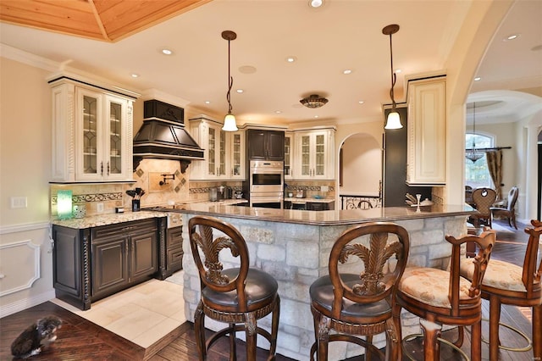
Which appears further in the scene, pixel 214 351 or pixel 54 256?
pixel 54 256

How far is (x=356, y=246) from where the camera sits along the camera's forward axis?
4.24 feet

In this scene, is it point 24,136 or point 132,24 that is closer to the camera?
point 132,24

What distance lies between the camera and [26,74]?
9.54 feet

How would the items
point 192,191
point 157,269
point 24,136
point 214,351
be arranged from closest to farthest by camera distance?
point 214,351
point 24,136
point 157,269
point 192,191

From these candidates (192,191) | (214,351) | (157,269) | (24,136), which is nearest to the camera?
(214,351)

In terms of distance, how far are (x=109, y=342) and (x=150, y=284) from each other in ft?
4.24

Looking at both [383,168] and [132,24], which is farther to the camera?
[383,168]

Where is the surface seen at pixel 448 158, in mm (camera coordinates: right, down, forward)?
(1936, -245, 2797)

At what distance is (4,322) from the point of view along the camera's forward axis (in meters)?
2.60

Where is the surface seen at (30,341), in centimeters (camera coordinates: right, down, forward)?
(-195, 130, 207)

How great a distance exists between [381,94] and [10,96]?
4.90 meters

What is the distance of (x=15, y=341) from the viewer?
2.07 meters

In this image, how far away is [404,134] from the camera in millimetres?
3926

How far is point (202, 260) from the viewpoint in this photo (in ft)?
7.75

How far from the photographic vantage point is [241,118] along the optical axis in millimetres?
6094

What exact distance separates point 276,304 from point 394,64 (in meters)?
3.02

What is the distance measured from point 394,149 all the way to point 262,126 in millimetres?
2839

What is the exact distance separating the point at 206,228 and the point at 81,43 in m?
2.58

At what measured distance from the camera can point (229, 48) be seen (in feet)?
9.03

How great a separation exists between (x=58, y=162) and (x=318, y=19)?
129 inches

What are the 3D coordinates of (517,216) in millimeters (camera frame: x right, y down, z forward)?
(6966, 1016, 7234)

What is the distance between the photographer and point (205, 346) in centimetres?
171
